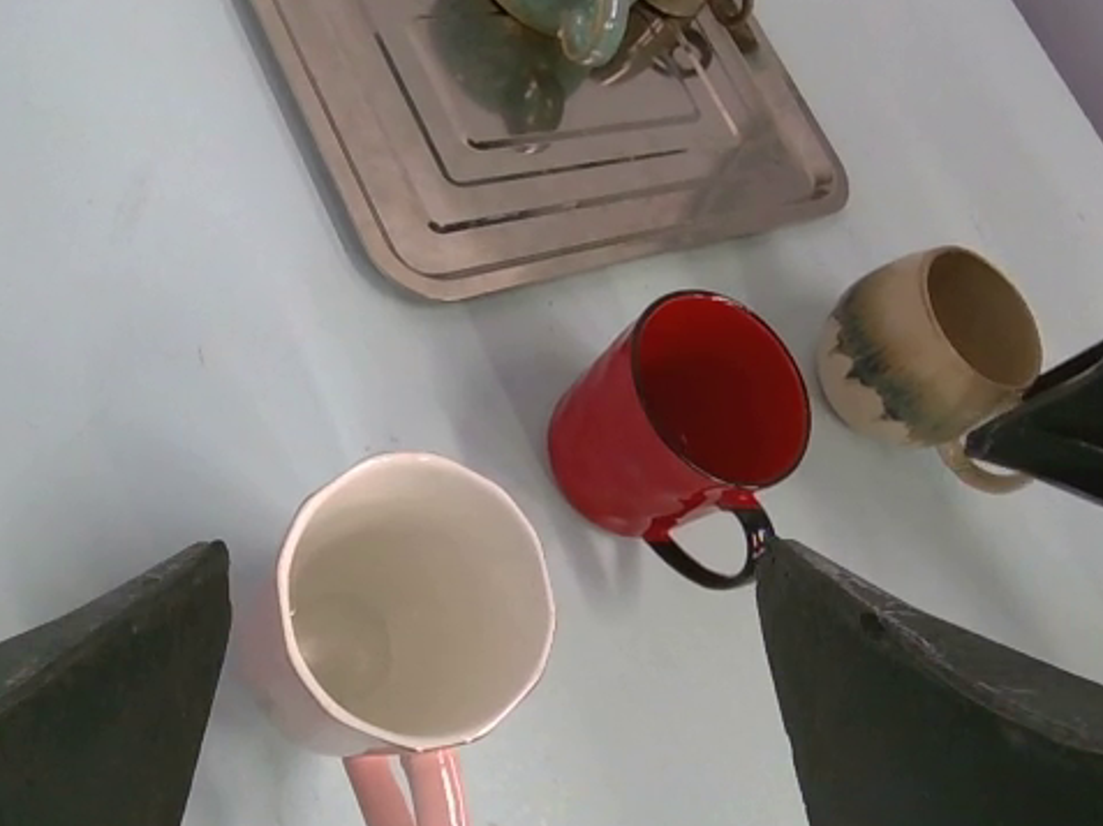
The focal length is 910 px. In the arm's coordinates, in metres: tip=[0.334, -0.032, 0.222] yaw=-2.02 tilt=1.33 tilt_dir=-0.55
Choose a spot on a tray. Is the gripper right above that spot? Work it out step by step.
Tray: at (489, 165)
Spot straight below the gripper: (291, 720)
Offset right in the image: about 0.079 m
Offset up in the image: about 0.288 m
Image right, in the arm's axes = (cos(yaw), sin(yaw)) = (cos(-2.02), sin(-2.02)) = (-0.434, -0.901)
Image up, in the arm's axes = (-sin(yaw), cos(yaw)) = (0.901, -0.434)
Move = offset right * image right + offset up * image up = 0.079 * (-0.434, -0.901) + 0.288 * (0.901, -0.434) = (0.225, -0.196) m
New position = tip + move = (0.334, -0.032) + (0.225, -0.196) = (0.559, -0.228) m
Distance to move = sqrt(0.225^2 + (-0.196)^2) = 0.298 m
Lined up (within 0.02 m)? 0.298 >= 0.02, so no
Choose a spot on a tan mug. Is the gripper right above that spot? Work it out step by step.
Tan mug: at (930, 343)
Spot straight below the gripper: (291, 720)
Offset right in the image: about 0.283 m
Offset up in the image: about 0.187 m
Image right, in the arm's axes = (cos(yaw), sin(yaw)) = (cos(-2.02), sin(-2.02)) = (-0.434, -0.901)
Image up, in the arm's axes = (-sin(yaw), cos(yaw)) = (0.901, -0.434)
Move = offset right * image right + offset up * image up = 0.283 * (-0.434, -0.901) + 0.187 * (0.901, -0.434) = (0.046, -0.336) m
New position = tip + move = (0.334, -0.032) + (0.046, -0.336) = (0.380, -0.368) m
Distance to move = sqrt(0.046^2 + (-0.336)^2) = 0.339 m
Lined up (within 0.02 m)? 0.339 >= 0.02, so no
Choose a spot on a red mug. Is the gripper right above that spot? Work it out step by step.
Red mug: at (690, 415)
Spot straight below the gripper: (291, 720)
Offset right in the image: about 0.175 m
Offset up in the image: about 0.152 m
Image right, in the arm's axes = (cos(yaw), sin(yaw)) = (cos(-2.02), sin(-2.02)) = (-0.434, -0.901)
Image up, in the arm's axes = (-sin(yaw), cos(yaw)) = (0.901, -0.434)
Move = offset right * image right + offset up * image up = 0.175 * (-0.434, -0.901) + 0.152 * (0.901, -0.434) = (0.061, -0.224) m
New position = tip + move = (0.334, -0.032) + (0.061, -0.224) = (0.395, -0.256) m
Distance to move = sqrt(0.061^2 + (-0.224)^2) = 0.232 m
Lined up (within 0.02 m)? 0.232 >= 0.02, so no
